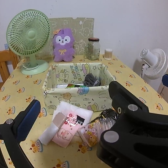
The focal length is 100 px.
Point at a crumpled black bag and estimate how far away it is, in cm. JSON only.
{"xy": [109, 114], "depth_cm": 24.4}
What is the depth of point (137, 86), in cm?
39.1
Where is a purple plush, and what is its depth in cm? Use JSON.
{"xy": [63, 45], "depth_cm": 59.0}
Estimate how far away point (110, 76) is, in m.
0.293
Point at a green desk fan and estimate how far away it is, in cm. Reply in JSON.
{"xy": [29, 39], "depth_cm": 36.7}
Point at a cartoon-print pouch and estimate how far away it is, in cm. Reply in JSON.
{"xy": [92, 135], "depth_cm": 19.0}
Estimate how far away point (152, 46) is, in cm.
82.9
